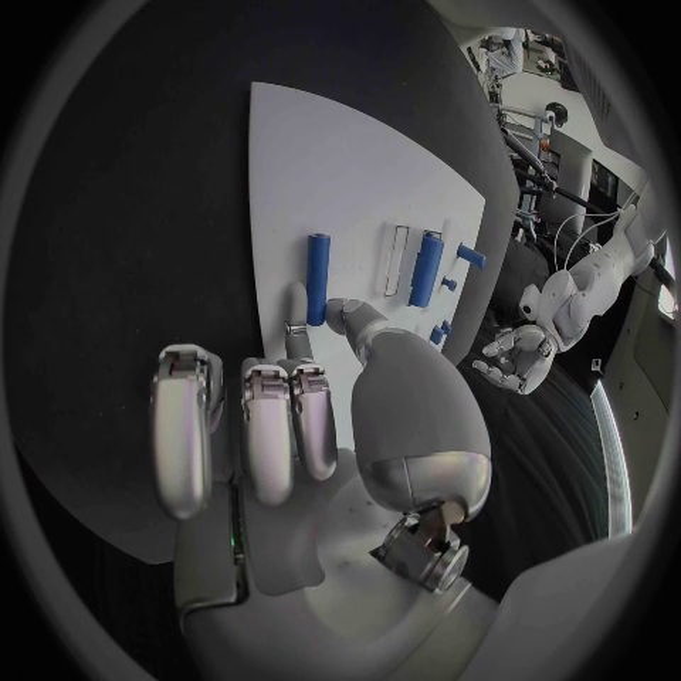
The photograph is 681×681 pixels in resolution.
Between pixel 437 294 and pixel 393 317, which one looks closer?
pixel 393 317

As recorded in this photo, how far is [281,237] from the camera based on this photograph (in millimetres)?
111

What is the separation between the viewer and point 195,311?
0.100 metres

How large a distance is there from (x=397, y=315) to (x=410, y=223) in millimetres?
88

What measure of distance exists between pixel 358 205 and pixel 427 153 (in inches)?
4.04

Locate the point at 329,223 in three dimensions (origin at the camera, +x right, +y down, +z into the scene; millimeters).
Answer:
(-4, -66, 126)

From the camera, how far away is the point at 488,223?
31.8 cm

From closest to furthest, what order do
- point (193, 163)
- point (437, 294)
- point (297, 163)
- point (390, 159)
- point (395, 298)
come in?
point (193, 163)
point (297, 163)
point (390, 159)
point (395, 298)
point (437, 294)

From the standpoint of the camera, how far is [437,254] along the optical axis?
166 mm

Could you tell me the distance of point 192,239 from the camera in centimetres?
8.3

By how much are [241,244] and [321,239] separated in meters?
0.050

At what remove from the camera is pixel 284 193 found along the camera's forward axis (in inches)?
3.91

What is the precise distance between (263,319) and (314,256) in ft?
0.162

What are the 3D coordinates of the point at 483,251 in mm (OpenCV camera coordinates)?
(347, -167, 353)

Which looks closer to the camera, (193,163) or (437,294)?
(193,163)

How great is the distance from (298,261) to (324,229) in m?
0.026

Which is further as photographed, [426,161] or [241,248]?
[426,161]

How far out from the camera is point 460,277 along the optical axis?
0.968ft

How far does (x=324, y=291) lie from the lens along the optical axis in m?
0.129

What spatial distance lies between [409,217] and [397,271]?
0.046 meters

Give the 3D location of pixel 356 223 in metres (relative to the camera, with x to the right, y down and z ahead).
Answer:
(0.016, -0.073, 0.138)

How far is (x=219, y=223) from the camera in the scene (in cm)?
8.9

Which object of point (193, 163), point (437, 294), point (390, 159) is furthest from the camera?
point (437, 294)
